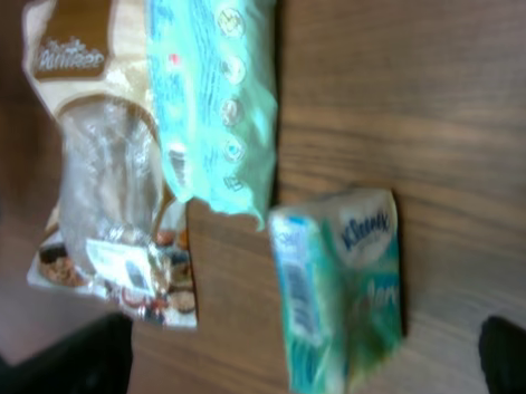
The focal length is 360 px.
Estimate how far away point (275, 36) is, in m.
0.172
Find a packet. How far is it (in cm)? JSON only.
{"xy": [334, 233], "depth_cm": 12.1}
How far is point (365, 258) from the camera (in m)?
0.134
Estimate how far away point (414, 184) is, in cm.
14.9
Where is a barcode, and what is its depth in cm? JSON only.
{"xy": [297, 280], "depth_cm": 12.7}
